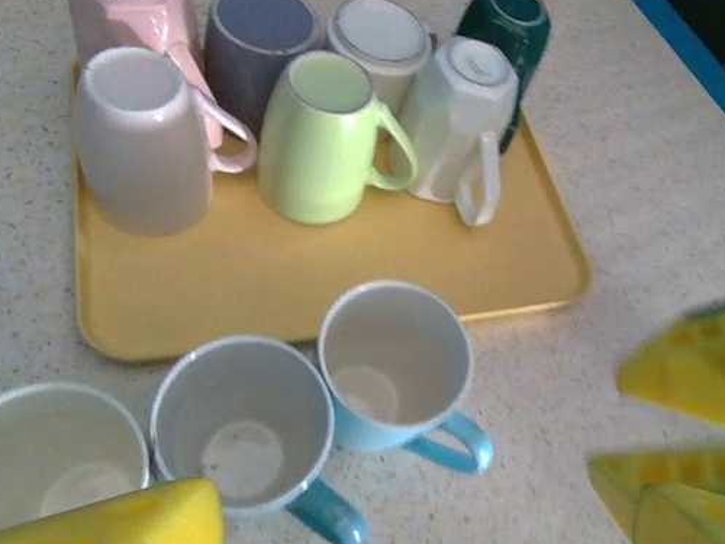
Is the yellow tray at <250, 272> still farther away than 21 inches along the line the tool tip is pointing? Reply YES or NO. NO
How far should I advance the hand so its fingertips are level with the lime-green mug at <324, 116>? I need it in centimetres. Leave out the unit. 29.4
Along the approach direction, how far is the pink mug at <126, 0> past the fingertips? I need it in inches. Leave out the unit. 12.0
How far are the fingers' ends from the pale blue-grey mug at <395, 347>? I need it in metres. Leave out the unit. 0.263
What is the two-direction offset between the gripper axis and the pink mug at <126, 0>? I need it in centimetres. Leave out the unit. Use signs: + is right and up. (-18.0, 8.3)
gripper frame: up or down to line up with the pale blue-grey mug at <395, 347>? down
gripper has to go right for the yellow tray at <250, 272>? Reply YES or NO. NO
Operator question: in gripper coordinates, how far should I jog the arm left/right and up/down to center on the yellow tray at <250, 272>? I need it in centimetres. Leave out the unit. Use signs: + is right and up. (-12.6, -8.8)
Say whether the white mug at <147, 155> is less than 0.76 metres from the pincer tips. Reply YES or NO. YES
